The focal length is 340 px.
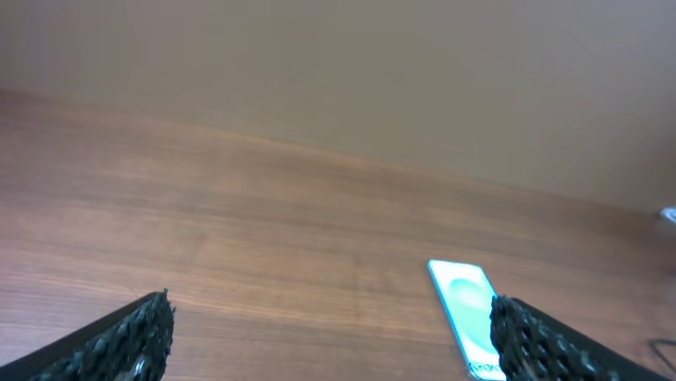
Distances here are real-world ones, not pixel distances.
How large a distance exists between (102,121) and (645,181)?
103.1cm

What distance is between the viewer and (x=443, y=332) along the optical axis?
1.067ft

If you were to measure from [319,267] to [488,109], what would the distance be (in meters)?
0.440

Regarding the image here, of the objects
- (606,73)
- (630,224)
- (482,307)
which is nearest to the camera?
(482,307)

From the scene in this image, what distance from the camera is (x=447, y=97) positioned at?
0.596 meters

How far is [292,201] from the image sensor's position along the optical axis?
18.21 inches

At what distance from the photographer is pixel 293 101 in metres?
0.587

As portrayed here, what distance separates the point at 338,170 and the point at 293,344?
33.7 centimetres

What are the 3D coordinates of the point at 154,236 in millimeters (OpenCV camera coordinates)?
(-188, 46, 348)

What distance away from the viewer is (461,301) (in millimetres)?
357

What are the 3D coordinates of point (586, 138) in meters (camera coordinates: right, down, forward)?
(0.474, -0.102, 0.649)

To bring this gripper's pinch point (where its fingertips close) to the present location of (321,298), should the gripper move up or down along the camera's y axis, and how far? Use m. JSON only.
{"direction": "down", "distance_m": 0.069}

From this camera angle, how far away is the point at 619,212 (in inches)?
28.10

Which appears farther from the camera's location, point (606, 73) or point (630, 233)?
point (630, 233)

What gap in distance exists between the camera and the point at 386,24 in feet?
1.745

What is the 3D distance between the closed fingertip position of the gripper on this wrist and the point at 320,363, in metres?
0.203

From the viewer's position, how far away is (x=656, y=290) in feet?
1.578

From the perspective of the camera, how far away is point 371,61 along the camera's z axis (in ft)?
1.837

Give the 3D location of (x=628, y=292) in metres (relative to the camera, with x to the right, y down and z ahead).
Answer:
(0.394, 0.137, 0.460)

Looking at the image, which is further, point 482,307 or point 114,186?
point 114,186

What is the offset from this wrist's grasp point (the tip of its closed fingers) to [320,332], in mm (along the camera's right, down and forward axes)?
(-15, 88, 200)

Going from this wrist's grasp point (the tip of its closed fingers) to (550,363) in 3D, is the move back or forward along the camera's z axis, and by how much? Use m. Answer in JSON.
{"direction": "back", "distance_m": 0.023}

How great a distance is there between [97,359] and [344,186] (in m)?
0.469

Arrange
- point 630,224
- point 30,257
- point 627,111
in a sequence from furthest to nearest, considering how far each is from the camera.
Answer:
1. point 630,224
2. point 627,111
3. point 30,257

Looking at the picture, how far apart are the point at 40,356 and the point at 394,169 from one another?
0.596 meters

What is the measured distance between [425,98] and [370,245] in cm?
30.7

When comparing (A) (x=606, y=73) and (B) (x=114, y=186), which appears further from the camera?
(A) (x=606, y=73)
